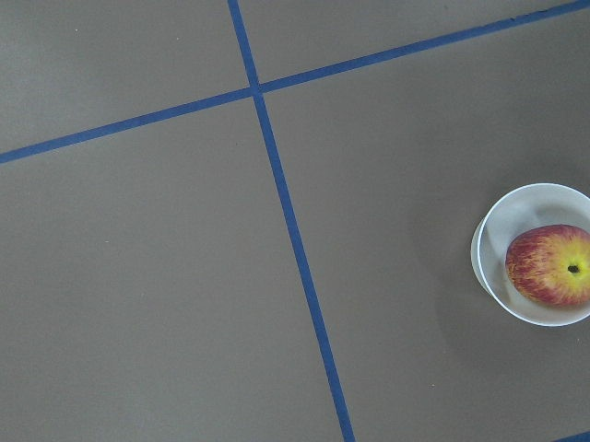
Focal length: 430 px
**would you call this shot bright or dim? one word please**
dim

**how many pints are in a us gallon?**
8 pints

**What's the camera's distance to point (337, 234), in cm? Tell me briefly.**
Looks like 40.8 centimeters.

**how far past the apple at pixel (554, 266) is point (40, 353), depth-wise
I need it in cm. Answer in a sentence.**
The gap is 6.6 centimeters.

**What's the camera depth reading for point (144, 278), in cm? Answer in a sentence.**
I'd estimate 40.7 centimeters.

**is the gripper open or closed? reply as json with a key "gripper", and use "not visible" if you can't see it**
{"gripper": "not visible"}

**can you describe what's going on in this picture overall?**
it's a top-down view of a plain grey-brown surface with blue lines crossing it. over on the right there's a white bowl with a red and yellow apple in it, partly cut off by the edge of the photo.

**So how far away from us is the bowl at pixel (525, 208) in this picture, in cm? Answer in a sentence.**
The camera is 40.1 centimeters from the bowl at pixel (525, 208).

